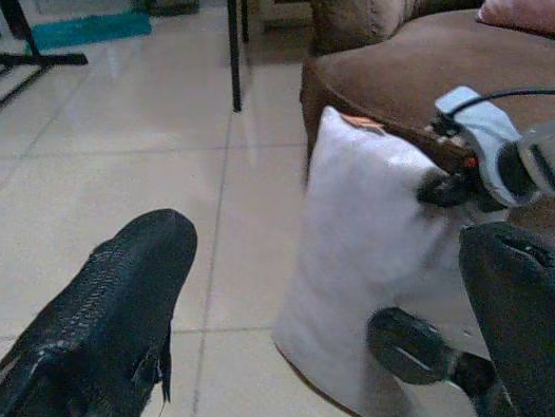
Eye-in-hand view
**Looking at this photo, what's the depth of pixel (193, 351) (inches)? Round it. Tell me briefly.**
The distance between the lens and pixel (193, 351) is 29 in.

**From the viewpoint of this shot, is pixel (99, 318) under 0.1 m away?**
yes

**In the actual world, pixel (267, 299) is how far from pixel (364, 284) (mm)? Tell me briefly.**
The distance of pixel (267, 299) from pixel (364, 284) is about 315 mm.

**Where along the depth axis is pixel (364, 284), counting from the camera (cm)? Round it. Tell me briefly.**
From where the picture was taken, pixel (364, 284) is about 54 cm away.

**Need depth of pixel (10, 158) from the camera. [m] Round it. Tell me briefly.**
The range from the camera to pixel (10, 158) is 1.17 m.

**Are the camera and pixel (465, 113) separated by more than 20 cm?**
yes

